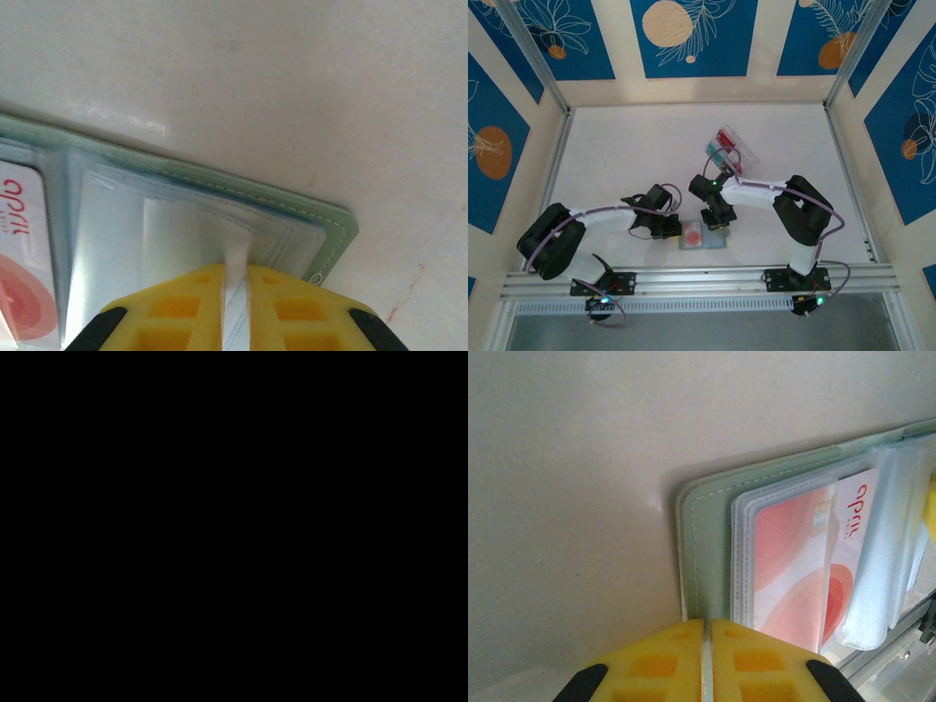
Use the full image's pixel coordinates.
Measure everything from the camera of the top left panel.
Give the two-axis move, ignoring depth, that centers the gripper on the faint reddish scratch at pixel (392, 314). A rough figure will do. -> Right by 6 centimeters, then down by 2 centimeters
